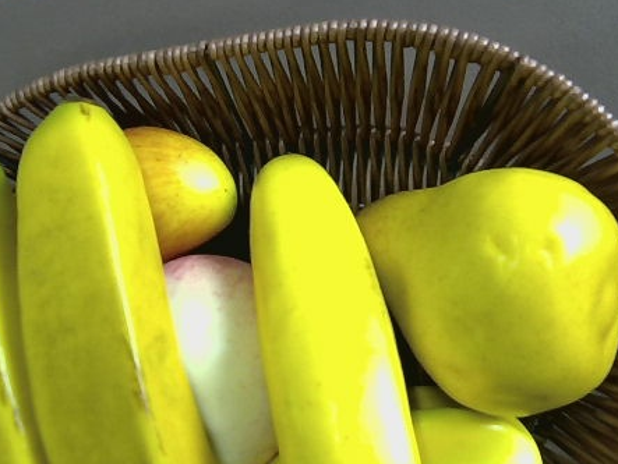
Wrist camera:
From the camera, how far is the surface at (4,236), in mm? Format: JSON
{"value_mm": 210}
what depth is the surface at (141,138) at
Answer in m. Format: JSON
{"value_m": 0.232}
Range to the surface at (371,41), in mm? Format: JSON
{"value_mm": 218}
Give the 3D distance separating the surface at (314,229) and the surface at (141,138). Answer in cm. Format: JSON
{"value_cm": 8.3}
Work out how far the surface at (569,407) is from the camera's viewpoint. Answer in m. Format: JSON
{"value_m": 0.243}
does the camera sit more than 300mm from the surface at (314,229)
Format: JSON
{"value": false}
